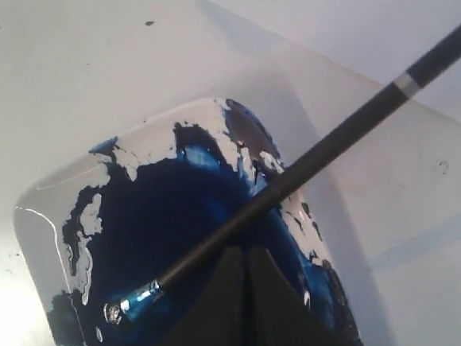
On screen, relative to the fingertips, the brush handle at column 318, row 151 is higher.
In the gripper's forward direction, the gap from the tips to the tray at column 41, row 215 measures 17.7 centimetres.
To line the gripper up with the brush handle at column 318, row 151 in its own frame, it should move 3.6 centimetres right and 2.0 centimetres up.
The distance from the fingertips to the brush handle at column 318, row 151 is 8.2 centimetres.
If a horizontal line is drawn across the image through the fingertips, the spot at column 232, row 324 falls below it.
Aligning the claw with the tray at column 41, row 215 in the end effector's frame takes 15.2 centimetres left and 6.4 centimetres down.
